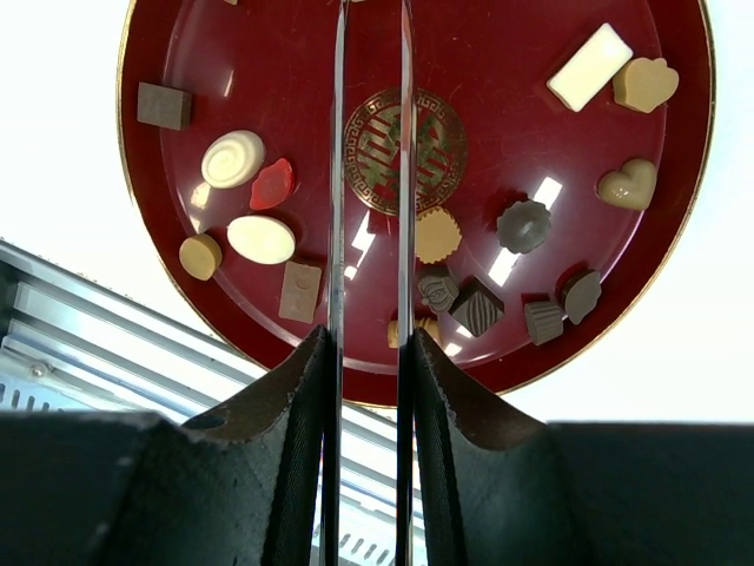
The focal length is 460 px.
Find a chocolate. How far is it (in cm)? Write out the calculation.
Position in the image: (477, 309)
Opposite edges: (462, 324), (492, 292)
Span in pixels = sqrt((492 - 462)**2 + (324 - 292)**2) = 44 px
Actual span ~ 2.5 cm
Depth = focal length * actual span / span in pixels = 460 * 2.5 / 44 = 26.1 cm
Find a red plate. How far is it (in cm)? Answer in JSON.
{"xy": [252, 59], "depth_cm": 24.5}
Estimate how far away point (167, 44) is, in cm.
24.3
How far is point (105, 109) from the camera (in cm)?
26.2
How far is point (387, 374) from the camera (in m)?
0.301
